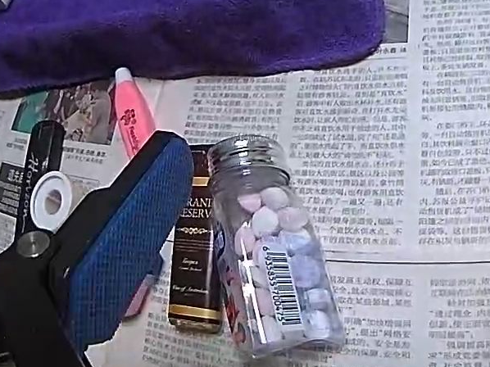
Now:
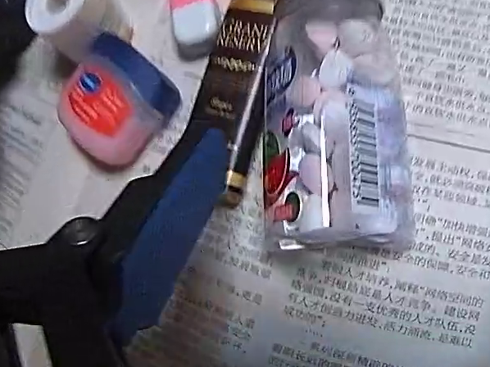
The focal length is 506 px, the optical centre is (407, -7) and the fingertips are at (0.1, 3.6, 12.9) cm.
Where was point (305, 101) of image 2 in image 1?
[245, 250]
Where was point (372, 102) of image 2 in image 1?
[289, 246]
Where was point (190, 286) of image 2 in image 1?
out of view
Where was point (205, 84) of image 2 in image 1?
[176, 248]
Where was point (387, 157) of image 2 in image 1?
[312, 283]
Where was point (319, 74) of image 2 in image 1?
[252, 227]
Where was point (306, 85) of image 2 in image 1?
[244, 237]
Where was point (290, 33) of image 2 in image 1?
[222, 206]
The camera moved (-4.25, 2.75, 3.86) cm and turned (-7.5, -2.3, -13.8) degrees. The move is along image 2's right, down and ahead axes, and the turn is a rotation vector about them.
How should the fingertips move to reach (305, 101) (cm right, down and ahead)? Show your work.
In image 1: (245, 250)
Lens distortion: too large to triangulate
Depth ≈ 11.4 cm
Right of the camera = (x − centre x) × depth / focal length = (305 − 407) × 11.4 / 506 = -2.3 cm
Down from the camera = (y − centre y) × depth / focal length = (101 − (-7)) × 11.4 / 506 = 2.4 cm
From the fingertips = (right, down, depth) − fingertips = (-2.3, 2.4, 11.4) − (0.1, 3.6, 12.9) = (-2.4, -1.2, -1.5) cm
If I closed now, would that point be between the fingertips? maybe
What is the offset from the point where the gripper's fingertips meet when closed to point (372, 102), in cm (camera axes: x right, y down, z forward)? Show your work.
In image 1: (289, 246)
Lens distortion: too large to triangulate
Depth ≈ 11.9 cm
Right of the camera = (x − centre x) × depth / focal length = (372 − 407) × 11.9 / 506 = -0.8 cm
Down from the camera = (y − centre y) × depth / focal length = (102 − (-7)) × 11.9 / 506 = 2.6 cm
From the fingertips = (right, down, depth) − fingertips = (-0.8, 2.6, 11.9) − (0.1, 3.6, 12.9) = (-0.9, -1.0, -1.0) cm
If I closed now, would that point be between the fingertips? maybe
